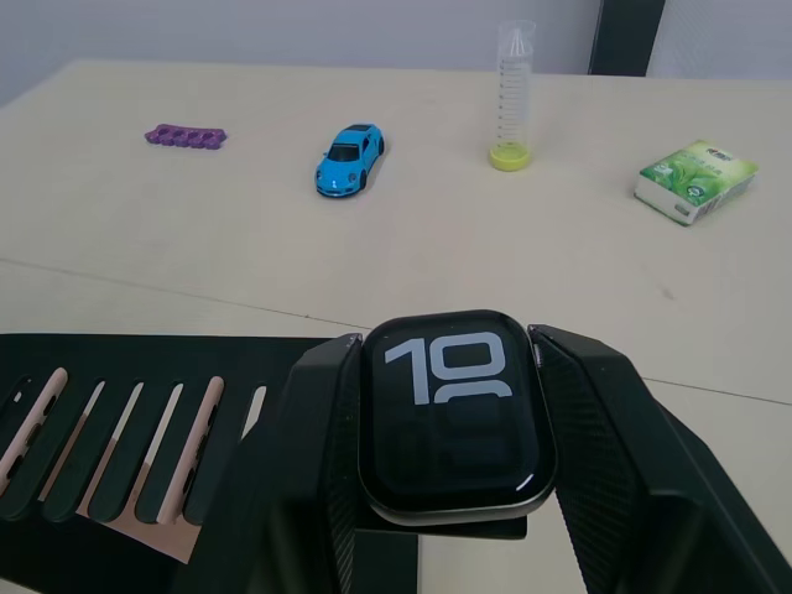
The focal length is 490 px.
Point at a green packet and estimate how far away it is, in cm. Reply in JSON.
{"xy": [694, 181], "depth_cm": 36.9}
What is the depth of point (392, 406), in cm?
8.8
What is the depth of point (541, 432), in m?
0.082
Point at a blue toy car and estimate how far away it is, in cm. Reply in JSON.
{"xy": [348, 157], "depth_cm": 44.1}
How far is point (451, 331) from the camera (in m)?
0.095
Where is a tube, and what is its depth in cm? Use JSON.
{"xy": [515, 92], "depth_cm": 39.9}
